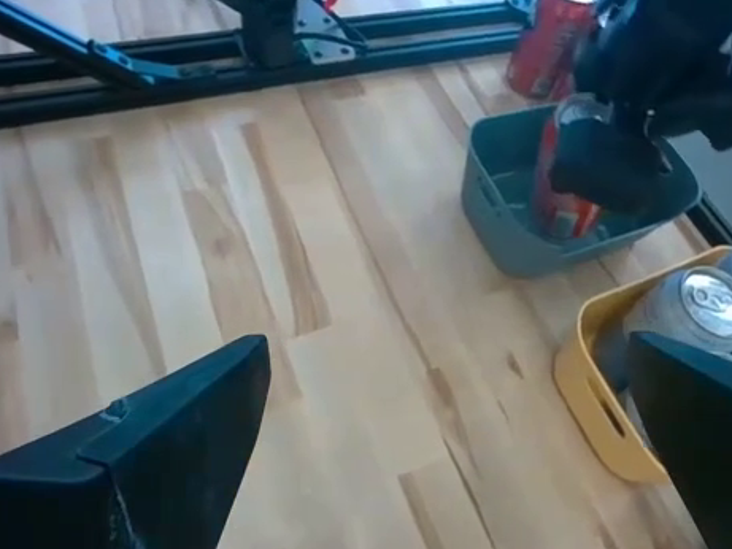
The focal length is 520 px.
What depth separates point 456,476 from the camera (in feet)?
1.238

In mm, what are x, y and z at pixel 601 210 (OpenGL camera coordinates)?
(204, 56, -431)

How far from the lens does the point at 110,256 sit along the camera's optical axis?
0.439 m

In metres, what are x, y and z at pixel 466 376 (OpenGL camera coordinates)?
(0.082, -0.084, -0.417)

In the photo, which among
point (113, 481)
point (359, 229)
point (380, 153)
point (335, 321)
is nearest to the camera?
point (113, 481)

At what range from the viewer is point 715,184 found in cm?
181.7

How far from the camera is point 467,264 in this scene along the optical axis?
0.473 m

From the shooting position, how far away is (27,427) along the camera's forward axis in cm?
36.8

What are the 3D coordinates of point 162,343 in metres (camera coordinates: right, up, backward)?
(-0.153, -0.053, -0.406)

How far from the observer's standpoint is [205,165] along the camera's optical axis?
49.5 centimetres

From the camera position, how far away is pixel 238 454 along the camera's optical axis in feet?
0.309

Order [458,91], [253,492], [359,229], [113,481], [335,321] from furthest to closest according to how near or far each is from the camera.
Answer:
[458,91], [359,229], [335,321], [253,492], [113,481]

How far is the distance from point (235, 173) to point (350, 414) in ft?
0.821

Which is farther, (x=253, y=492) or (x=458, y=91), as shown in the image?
(x=458, y=91)

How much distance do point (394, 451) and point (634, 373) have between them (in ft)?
0.999

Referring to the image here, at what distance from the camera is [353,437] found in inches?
15.14

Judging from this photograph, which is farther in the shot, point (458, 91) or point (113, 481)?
point (458, 91)

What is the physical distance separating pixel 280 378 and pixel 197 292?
3.93 inches

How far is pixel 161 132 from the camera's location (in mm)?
510

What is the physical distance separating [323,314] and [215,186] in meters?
0.162

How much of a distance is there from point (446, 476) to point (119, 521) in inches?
13.67

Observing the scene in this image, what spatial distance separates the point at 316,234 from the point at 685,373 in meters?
0.403

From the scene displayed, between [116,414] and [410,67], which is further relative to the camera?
[410,67]
